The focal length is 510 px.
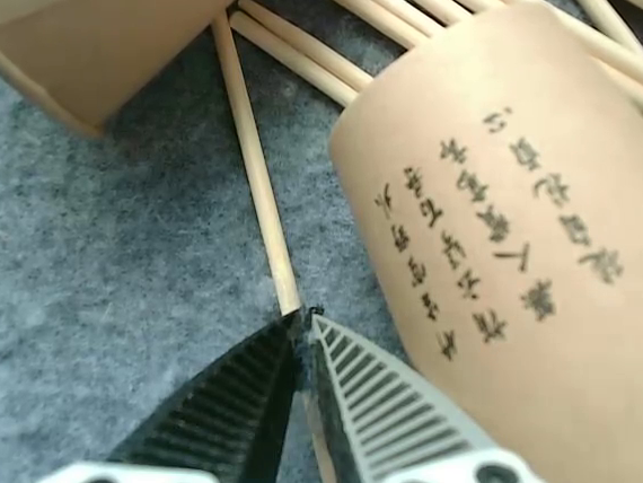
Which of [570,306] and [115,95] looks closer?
[570,306]

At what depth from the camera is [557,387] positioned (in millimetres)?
71

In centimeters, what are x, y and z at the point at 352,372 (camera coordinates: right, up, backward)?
(0.6, -2.6, -9.9)

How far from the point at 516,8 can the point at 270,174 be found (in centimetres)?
7.6

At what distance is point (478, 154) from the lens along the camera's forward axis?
0.080 meters

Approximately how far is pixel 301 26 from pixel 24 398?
129 millimetres

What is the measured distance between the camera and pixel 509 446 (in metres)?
0.076

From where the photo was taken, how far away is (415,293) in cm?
8.9

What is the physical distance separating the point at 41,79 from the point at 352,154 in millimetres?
60

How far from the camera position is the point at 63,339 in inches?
5.60

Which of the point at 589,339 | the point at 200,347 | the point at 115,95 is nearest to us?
the point at 589,339

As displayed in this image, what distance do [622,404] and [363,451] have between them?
0.122 feet

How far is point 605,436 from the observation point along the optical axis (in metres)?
0.068

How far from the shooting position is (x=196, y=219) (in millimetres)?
143

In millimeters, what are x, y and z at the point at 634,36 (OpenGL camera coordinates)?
(84, 55, -136)

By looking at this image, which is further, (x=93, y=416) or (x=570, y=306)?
(x=93, y=416)

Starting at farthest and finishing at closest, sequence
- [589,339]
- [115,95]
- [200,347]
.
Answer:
[200,347], [115,95], [589,339]

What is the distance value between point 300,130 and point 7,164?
86 mm

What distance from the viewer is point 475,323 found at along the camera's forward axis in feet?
0.263

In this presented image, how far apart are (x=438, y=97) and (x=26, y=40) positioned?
0.243ft

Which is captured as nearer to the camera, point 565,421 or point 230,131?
point 565,421

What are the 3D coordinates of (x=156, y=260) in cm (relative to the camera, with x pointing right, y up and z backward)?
(-4.6, -0.5, -14.3)

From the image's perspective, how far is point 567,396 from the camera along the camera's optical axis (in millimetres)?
71
